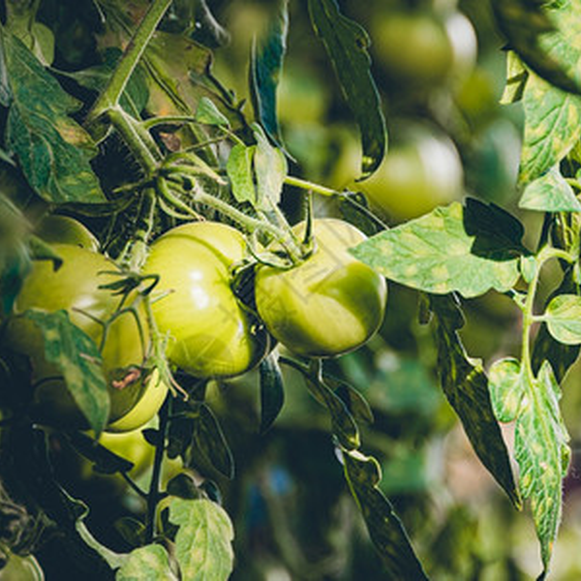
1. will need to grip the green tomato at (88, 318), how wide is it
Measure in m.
Probably around 0.071 metres.
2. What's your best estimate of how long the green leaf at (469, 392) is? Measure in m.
It comes to about 0.096 metres.
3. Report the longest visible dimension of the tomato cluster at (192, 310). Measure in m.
I'd say 0.156 metres.
